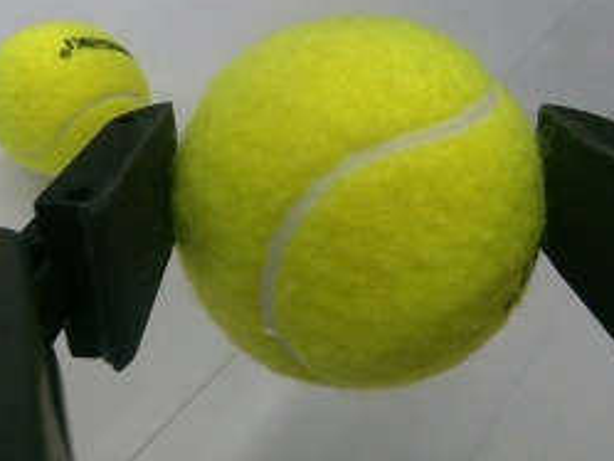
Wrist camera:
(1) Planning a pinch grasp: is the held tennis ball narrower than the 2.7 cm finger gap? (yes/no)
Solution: no
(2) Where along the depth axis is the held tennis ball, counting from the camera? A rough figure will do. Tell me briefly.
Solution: Looks like 8 cm.
